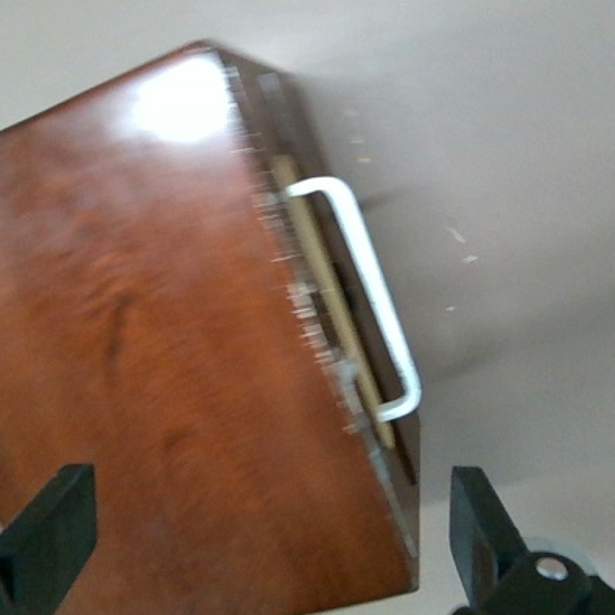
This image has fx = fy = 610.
- the white handle at column 337, row 192 side relative to gripper (left/right): right
- camera depth of the white handle at column 337, row 192 (inches): 14.7
